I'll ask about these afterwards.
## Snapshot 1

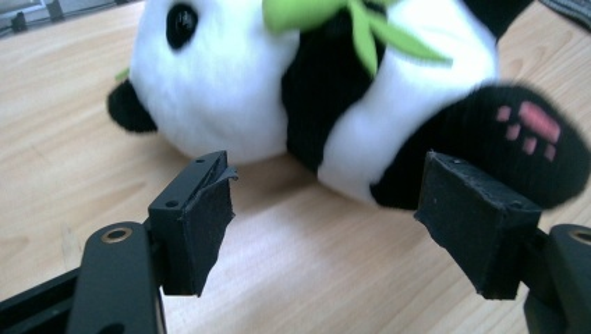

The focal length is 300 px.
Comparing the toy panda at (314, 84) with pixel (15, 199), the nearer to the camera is the toy panda at (314, 84).
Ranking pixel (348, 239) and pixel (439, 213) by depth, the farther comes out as pixel (348, 239).
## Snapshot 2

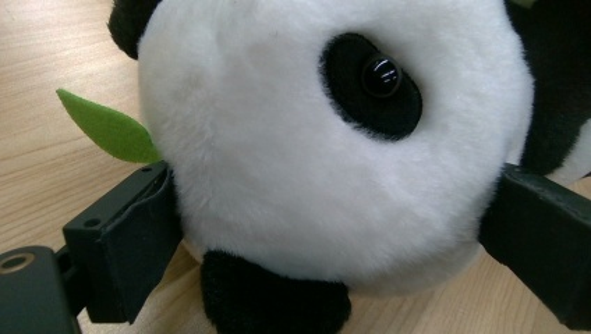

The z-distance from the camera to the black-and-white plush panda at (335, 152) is 0.078 m.
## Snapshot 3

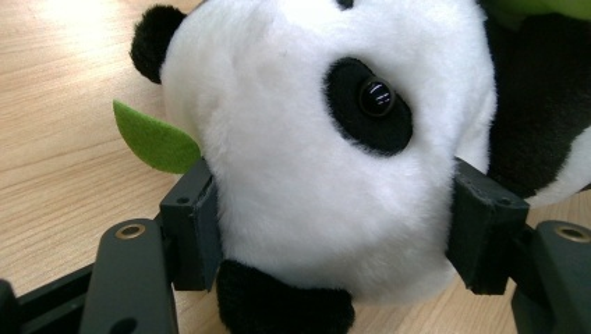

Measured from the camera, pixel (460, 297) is 0.153 m away.
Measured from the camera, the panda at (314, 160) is 0.084 m away.
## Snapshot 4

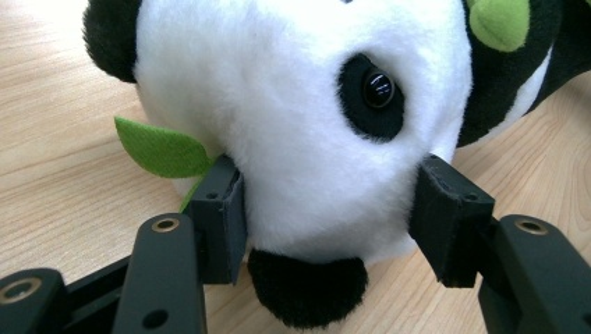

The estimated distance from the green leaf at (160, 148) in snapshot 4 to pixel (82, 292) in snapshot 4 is 0.059 m.
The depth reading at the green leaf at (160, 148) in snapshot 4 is 0.111 m.
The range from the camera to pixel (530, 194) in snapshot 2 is 0.067 m.
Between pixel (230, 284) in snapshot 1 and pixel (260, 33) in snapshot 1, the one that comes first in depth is pixel (260, 33) in snapshot 1.
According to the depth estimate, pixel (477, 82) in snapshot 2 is 0.077 m from the camera.
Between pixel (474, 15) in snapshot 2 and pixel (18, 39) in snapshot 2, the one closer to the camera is pixel (474, 15) in snapshot 2.
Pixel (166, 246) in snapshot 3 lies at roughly 0.067 m from the camera.
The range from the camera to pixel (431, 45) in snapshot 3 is 0.086 m.
